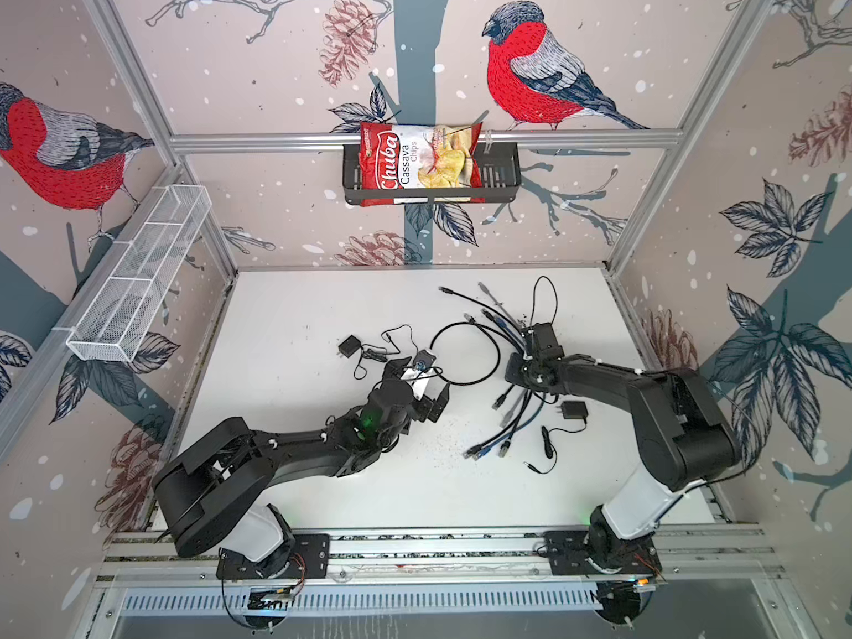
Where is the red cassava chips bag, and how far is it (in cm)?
(392, 155), 90.9 cm
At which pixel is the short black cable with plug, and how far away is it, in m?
(549, 449), 0.865 m
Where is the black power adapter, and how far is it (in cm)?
(349, 346), 104.2 cm
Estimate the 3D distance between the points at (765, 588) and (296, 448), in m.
0.864
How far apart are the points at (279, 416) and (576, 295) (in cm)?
88.8
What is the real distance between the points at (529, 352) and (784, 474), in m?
0.487
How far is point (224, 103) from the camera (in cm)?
92.5
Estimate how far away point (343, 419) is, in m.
0.662
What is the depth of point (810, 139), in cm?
66.2
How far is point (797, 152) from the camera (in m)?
0.687
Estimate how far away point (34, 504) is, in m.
0.614
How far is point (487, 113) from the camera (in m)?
0.955
